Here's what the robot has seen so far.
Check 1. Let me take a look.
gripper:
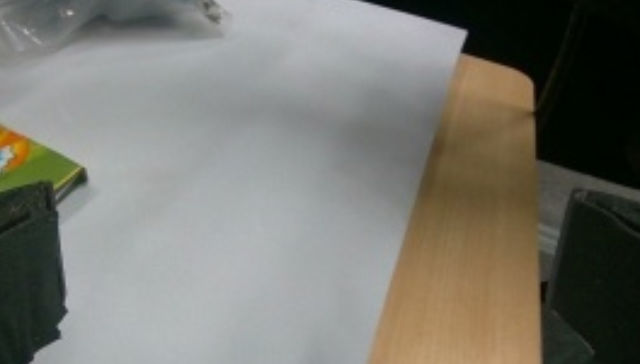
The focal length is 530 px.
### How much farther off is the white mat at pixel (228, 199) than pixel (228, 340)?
62 mm

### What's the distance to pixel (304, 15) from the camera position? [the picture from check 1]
474 mm

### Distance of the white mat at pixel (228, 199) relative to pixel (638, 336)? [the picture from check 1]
199 mm

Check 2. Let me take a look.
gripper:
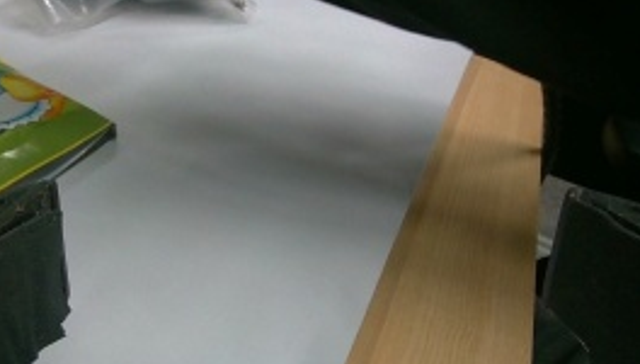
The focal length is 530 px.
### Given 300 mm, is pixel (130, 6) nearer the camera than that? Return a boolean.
false

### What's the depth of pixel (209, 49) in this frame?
372 mm

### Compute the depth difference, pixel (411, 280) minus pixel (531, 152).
-144 mm

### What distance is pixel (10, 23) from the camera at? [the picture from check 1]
303 mm

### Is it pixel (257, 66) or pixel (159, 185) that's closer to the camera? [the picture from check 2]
pixel (159, 185)

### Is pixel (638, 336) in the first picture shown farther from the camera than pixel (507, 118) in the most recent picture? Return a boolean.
false

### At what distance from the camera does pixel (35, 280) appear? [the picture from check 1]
75 mm

